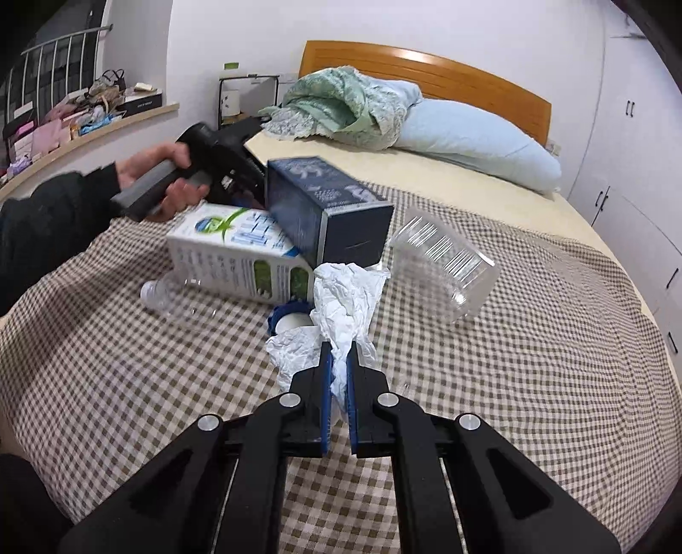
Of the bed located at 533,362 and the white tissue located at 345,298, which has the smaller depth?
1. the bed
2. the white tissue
2
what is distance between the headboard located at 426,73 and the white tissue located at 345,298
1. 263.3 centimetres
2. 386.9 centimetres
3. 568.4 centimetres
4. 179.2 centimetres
4
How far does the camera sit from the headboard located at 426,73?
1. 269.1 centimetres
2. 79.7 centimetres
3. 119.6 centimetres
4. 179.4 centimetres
3
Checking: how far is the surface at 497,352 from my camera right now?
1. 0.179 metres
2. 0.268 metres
2
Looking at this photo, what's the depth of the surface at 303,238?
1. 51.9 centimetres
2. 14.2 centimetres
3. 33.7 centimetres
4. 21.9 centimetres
4
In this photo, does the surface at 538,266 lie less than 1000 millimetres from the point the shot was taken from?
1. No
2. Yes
2
